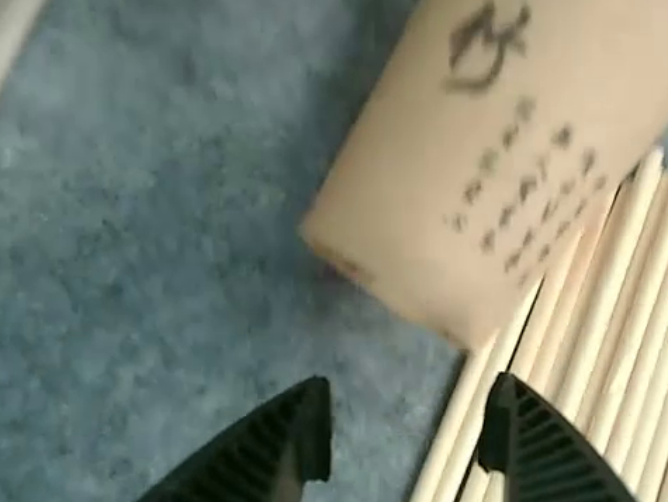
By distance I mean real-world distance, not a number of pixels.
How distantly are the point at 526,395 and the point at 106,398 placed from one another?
118mm

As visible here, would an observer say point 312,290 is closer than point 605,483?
No

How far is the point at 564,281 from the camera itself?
0.640ft

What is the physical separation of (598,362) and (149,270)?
0.454 feet

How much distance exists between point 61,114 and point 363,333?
0.115m

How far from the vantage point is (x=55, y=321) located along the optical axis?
18.5 centimetres

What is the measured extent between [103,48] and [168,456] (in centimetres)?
12.9

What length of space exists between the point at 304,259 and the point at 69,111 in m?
0.086

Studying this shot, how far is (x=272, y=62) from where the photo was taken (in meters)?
0.216

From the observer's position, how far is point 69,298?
18.7cm

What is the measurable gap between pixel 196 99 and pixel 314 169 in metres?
0.045

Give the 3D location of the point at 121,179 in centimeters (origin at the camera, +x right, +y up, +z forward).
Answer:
(-6.5, 2.2, 20.0)

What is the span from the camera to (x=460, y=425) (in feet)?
0.590

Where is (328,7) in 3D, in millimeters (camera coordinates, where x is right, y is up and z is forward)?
(-2, 83, 223)

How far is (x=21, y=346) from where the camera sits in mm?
182

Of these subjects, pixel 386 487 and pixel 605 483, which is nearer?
pixel 605 483

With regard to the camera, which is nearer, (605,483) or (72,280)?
(605,483)

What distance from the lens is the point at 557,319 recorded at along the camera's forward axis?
19.2 cm

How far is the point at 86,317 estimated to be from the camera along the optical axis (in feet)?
0.610

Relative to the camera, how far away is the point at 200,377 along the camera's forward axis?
18.3cm

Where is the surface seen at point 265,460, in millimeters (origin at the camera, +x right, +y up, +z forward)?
(-11, -35, 105)
